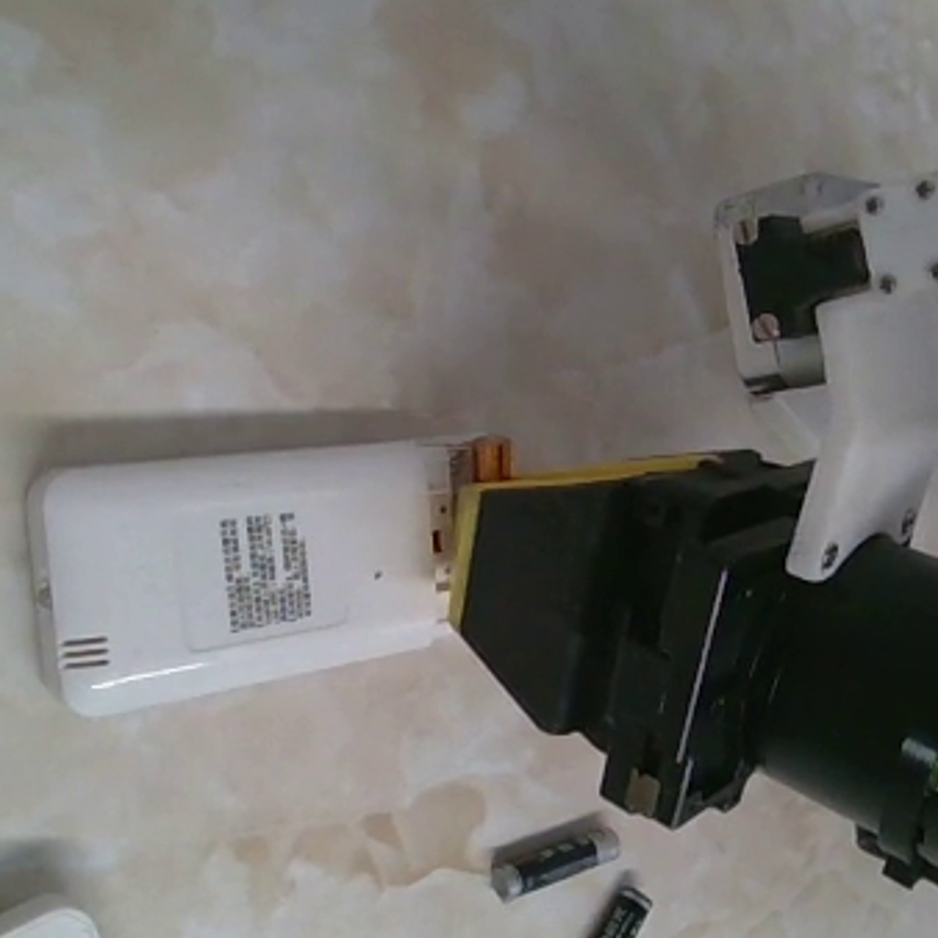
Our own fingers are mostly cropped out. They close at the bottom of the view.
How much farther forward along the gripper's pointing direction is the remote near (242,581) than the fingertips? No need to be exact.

0.14 metres

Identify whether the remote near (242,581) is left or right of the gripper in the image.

left

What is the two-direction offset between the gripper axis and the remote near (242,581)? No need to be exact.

left by 0.05 metres, then down by 0.05 metres

